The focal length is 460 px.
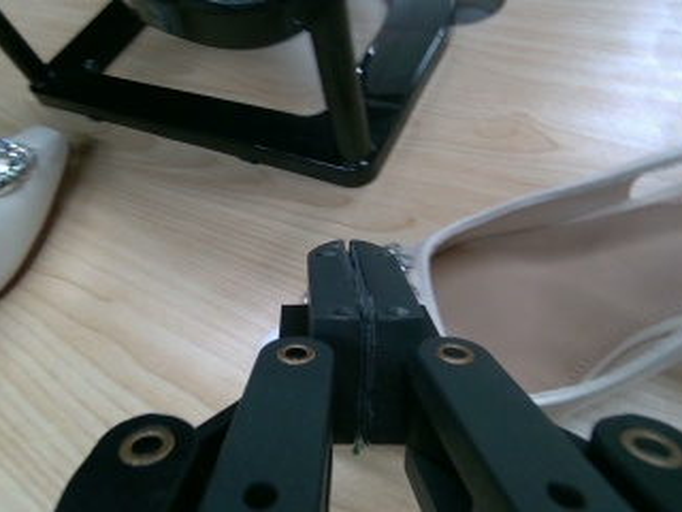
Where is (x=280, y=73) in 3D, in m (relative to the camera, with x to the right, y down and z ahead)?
(-0.038, -0.114, 0.287)

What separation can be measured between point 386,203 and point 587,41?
145 millimetres

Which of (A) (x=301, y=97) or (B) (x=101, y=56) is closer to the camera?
(A) (x=301, y=97)

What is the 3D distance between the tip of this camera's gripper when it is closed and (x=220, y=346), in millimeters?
109

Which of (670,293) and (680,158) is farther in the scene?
(680,158)

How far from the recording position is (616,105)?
0.230 meters

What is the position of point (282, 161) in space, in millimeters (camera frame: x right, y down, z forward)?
(-31, -49, 240)

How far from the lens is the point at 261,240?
0.226 meters

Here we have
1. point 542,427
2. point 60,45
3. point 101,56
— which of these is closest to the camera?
point 542,427

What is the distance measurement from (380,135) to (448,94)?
0.052 meters

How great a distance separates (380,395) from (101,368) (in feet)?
0.567

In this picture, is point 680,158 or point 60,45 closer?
point 680,158

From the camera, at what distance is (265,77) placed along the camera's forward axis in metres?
0.288

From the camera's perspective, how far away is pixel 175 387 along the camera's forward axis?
0.638 feet

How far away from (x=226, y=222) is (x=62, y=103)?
0.172 m

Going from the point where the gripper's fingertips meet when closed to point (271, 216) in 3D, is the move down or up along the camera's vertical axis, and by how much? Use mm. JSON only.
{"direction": "up", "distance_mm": 26}

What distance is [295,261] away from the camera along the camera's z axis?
21.7cm

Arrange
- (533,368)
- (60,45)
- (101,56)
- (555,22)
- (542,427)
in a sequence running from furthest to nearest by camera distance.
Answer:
(60,45), (101,56), (555,22), (533,368), (542,427)

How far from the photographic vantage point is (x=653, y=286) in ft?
0.601

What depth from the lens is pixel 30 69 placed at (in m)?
0.301

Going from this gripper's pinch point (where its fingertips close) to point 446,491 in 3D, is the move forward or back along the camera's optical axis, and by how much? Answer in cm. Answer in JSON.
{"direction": "back", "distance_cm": 4.6}

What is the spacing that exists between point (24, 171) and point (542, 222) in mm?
253

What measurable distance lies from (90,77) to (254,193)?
6.53 inches

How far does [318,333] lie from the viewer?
0.080 metres

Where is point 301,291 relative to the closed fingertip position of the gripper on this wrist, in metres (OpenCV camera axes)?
(-0.019, 0.009, 0.095)

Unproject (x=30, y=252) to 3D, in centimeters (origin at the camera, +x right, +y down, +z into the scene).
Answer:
(-17.5, -0.2, 24.9)

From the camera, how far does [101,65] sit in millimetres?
322
